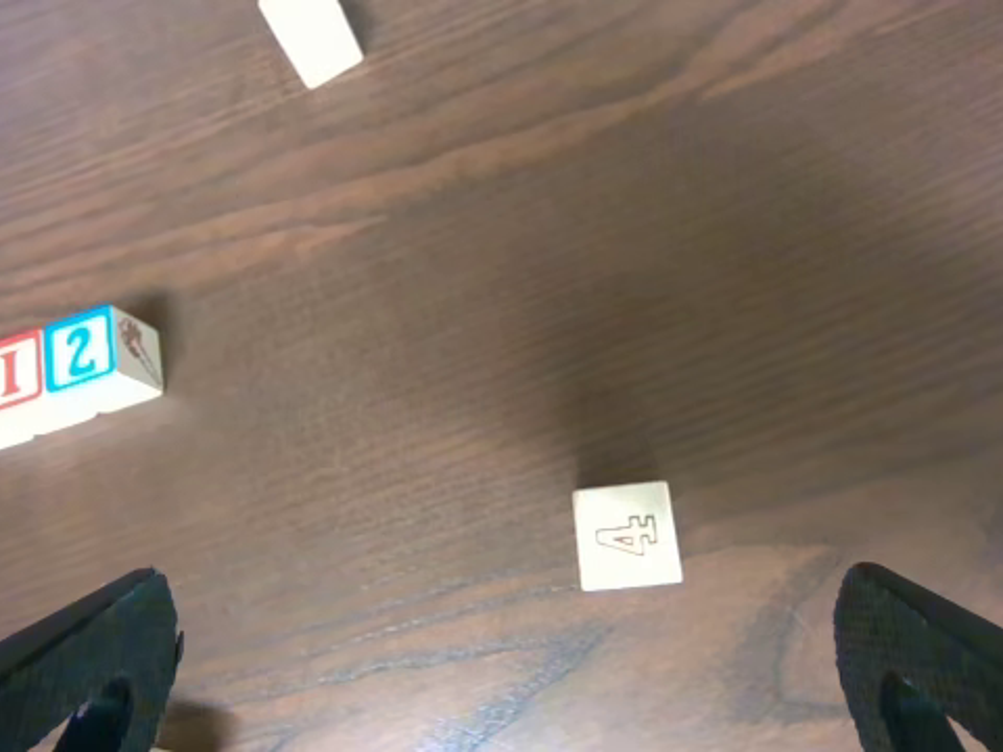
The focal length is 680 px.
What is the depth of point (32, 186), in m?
0.33
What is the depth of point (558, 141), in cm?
28.4
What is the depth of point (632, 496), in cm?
20.7
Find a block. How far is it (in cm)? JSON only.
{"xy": [623, 512], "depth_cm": 20.6}
